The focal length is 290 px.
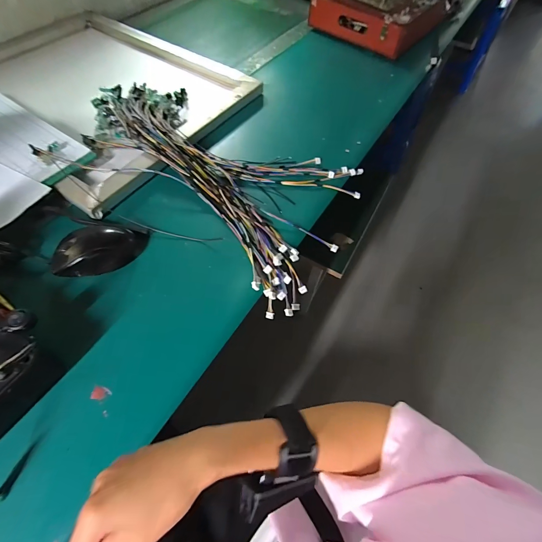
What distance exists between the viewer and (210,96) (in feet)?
1.85

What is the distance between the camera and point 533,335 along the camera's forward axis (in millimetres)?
1205

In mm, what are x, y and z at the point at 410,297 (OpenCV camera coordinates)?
(564, 107, 1163)

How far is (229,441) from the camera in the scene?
22.2cm

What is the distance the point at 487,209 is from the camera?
4.732 feet

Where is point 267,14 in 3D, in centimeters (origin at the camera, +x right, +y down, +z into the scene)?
(-0.9, -71.0, 79.5)

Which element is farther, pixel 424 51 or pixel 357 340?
pixel 357 340

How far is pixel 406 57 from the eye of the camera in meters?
0.69

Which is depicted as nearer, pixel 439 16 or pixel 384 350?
pixel 439 16

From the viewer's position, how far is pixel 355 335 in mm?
1108

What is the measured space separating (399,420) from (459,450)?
0.148 feet

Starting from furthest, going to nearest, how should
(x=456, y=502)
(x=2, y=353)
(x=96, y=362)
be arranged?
(x=96, y=362), (x=2, y=353), (x=456, y=502)

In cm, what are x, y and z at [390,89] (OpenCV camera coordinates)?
(25.9, -39.2, 62.2)

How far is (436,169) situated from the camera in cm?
153.2

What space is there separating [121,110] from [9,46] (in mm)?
401

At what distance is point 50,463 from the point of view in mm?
271

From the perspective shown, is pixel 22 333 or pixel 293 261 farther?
pixel 293 261

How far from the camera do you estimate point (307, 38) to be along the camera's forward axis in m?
0.73

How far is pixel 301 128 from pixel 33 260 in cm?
48.0

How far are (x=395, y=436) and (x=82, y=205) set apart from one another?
469mm

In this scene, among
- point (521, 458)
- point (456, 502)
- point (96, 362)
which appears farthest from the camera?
point (521, 458)

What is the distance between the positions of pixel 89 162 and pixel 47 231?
0.406 ft

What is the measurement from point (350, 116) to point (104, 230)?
19.31 inches
